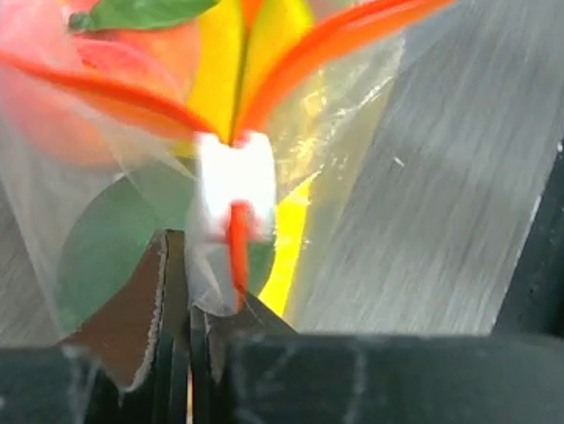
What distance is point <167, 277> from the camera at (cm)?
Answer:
Approx. 11.2 cm.
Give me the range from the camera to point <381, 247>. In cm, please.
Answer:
Approx. 39.9 cm.
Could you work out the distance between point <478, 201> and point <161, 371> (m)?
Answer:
Approx. 0.389 m.
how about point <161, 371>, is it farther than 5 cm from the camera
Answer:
Yes.
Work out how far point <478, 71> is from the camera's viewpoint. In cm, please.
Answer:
Approx. 49.1 cm.
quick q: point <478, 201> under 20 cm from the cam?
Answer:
No.
